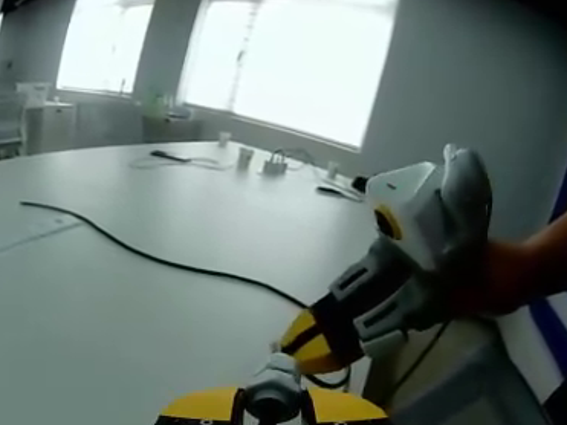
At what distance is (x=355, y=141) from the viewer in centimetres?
251.2

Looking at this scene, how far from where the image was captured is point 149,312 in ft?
1.27

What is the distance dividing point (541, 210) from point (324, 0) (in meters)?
2.45

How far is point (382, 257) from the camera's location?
247mm

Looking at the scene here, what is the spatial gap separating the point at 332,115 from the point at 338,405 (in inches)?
103.45

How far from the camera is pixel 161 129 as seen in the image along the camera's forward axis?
8.541 ft

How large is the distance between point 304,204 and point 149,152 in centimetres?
73.9

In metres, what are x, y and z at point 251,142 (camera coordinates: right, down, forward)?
(-0.278, -0.616, 2.798)

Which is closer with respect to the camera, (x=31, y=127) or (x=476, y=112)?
(x=476, y=112)

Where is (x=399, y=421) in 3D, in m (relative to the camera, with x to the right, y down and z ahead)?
(0.120, 0.206, 0.260)

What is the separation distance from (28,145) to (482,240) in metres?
3.88

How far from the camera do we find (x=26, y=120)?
8.344 ft

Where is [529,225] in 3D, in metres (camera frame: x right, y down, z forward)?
(1.923, 0.048, 1.991)

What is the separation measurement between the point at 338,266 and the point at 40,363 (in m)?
0.59

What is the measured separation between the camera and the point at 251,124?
9.081 ft

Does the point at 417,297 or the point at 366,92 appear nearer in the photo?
the point at 417,297

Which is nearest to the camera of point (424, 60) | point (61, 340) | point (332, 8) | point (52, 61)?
point (61, 340)

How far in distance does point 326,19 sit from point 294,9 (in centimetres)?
31.4

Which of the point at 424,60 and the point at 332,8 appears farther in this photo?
the point at 332,8

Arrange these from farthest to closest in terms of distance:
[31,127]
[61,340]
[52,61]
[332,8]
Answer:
[52,61], [31,127], [332,8], [61,340]

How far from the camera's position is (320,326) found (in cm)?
23.5

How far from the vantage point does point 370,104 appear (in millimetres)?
2407

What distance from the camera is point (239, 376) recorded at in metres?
0.33
